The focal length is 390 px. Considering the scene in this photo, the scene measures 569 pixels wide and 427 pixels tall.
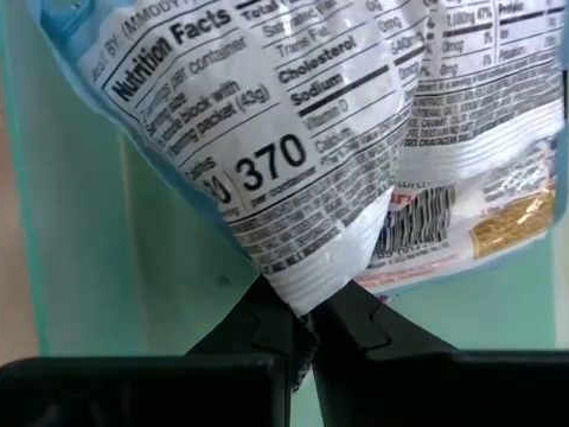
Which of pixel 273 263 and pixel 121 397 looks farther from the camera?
pixel 273 263

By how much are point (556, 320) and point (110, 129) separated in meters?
0.190

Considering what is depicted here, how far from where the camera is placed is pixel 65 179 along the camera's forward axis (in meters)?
0.118

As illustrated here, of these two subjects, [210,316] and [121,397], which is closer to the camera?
[121,397]

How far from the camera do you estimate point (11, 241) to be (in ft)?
0.378

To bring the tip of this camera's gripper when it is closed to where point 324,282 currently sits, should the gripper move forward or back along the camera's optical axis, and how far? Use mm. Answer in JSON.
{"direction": "back", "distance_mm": 33}

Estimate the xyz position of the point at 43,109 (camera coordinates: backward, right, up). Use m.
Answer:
(-0.115, -0.074, 0.032)

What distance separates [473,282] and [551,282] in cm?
3.8

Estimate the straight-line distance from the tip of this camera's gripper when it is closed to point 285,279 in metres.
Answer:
0.036

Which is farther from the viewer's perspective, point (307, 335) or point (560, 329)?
point (560, 329)

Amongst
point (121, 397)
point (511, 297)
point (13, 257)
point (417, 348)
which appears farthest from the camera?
point (511, 297)

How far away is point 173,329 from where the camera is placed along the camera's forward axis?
0.422 feet

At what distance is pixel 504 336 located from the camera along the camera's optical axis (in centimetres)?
16.1

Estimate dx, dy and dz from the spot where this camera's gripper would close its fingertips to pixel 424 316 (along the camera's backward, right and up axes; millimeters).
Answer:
(-42, 48, -21)

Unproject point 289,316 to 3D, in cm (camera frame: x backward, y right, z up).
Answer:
(-7.2, 0.1, -1.9)

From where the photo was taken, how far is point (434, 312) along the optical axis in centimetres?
15.2

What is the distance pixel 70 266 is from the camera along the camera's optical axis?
11.9cm

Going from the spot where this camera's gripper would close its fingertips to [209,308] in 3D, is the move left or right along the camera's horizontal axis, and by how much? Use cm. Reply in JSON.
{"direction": "left", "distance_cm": 3.2}

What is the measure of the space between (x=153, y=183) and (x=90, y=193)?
0.020 meters

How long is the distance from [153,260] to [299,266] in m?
0.070

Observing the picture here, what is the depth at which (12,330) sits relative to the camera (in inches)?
4.58

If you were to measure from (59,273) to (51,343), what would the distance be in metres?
0.022

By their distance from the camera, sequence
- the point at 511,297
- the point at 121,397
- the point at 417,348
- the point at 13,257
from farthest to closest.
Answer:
the point at 511,297 → the point at 13,257 → the point at 417,348 → the point at 121,397

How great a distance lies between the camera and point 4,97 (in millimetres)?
113

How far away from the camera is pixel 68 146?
11.8 centimetres

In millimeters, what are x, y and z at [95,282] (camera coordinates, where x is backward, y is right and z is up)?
(-122, -61, -22)

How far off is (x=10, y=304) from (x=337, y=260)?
105mm
